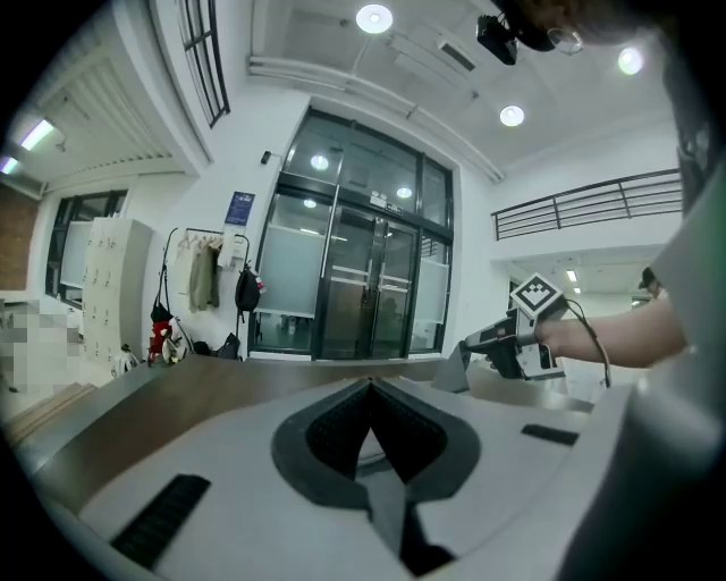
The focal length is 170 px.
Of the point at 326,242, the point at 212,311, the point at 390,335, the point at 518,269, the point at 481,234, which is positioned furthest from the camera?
the point at 518,269

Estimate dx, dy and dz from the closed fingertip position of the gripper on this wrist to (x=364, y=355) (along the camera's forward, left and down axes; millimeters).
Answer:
(2613, 34, 979)

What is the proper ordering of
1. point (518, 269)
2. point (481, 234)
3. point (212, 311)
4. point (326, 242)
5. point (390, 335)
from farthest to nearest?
point (518, 269) → point (481, 234) → point (390, 335) → point (326, 242) → point (212, 311)

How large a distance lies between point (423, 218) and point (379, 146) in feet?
5.694

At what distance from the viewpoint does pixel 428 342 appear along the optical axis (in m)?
3.333

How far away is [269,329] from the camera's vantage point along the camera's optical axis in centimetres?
226.8

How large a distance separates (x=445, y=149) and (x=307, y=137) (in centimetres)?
292.4

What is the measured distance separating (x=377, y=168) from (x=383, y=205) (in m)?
0.903

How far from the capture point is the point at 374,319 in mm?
2754

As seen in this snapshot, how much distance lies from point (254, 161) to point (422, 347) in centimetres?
418.5

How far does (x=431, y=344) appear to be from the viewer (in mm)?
3370

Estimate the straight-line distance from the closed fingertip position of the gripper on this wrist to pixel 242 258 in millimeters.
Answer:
2264

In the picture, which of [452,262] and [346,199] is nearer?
[346,199]

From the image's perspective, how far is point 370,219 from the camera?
106.30 inches

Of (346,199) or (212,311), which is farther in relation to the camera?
(346,199)

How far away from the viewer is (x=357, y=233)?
103.76 inches

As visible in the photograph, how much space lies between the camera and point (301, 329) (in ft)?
7.943

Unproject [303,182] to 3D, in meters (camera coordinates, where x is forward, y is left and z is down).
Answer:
(2.222, 0.938, -1.659)

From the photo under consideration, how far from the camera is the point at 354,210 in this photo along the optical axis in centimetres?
259.9

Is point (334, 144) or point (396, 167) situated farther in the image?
point (396, 167)

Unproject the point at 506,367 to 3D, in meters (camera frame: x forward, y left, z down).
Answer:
(0.235, -0.243, 0.129)

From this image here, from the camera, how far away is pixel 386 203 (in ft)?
8.861

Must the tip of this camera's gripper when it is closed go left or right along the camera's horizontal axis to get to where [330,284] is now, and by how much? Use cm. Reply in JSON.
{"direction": "left", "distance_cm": 53.3}

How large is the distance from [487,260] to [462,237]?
3.165ft

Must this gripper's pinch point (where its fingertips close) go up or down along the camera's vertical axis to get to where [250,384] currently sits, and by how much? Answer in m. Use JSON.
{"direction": "down", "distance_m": 0.188}

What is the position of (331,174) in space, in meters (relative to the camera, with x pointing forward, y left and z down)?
(2.489, 0.572, -1.974)

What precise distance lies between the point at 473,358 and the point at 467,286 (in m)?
1.489
